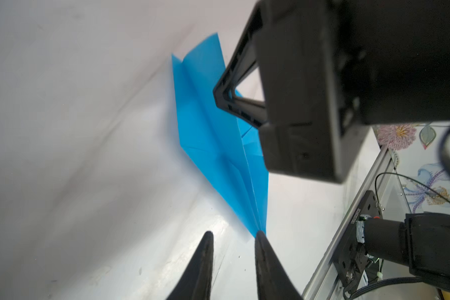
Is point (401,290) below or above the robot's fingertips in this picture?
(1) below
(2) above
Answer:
1
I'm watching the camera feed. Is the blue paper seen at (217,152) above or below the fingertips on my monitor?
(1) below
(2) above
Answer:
2
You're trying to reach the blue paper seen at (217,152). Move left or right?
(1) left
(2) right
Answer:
1
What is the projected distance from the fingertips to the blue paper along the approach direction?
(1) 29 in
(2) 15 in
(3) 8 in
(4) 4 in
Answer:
4
